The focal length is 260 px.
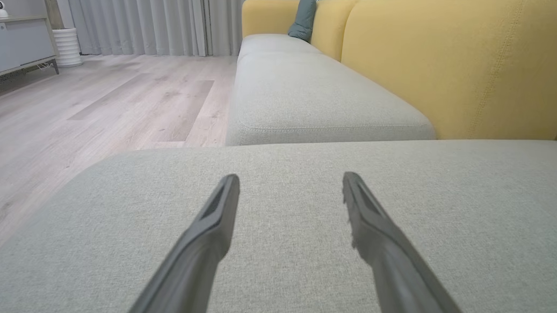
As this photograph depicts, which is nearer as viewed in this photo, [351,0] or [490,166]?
[490,166]

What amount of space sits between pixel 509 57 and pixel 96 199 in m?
0.829

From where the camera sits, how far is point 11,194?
3.021 feet

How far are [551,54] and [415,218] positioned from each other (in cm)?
60.1

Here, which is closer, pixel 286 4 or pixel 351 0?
pixel 351 0

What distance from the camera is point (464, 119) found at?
65.8 centimetres

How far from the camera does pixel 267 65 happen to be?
112.8 centimetres

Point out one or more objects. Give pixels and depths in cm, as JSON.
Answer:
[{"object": "teal pillow", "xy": [302, 17], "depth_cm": 227.9}]

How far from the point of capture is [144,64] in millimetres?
2927

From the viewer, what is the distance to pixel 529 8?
1.700 feet

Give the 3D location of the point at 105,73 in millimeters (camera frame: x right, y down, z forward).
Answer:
(-1638, -783, 2507)

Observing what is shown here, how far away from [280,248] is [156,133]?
4.233 ft

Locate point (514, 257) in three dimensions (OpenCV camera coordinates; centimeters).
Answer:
(23.4, 10.1, 24.2)

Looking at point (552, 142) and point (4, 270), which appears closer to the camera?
point (4, 270)

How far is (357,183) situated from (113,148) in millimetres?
1361

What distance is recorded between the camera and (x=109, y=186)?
1.202ft

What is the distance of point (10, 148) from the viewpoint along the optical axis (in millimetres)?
1209

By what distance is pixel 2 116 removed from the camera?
1552 millimetres
